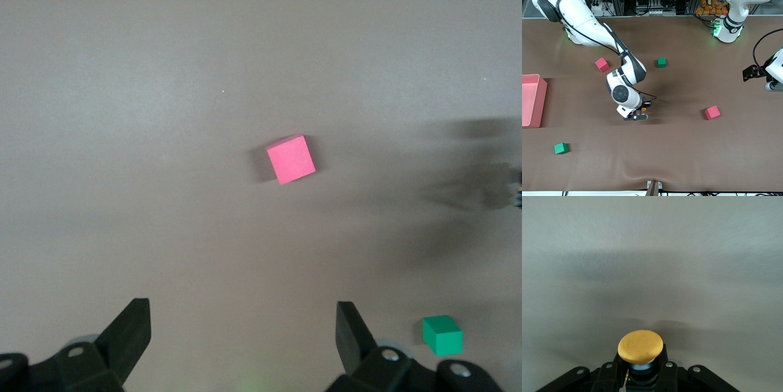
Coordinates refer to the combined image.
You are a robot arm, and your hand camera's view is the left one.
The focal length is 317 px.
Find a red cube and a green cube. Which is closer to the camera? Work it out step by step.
Red cube: at (292, 159), depth ≈ 49.0 cm
Green cube: at (442, 335), depth ≈ 58.0 cm
Compare the depths: 49.0 < 58.0
Answer: red cube
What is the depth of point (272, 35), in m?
0.500
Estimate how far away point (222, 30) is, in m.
0.497
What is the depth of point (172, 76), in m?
0.512
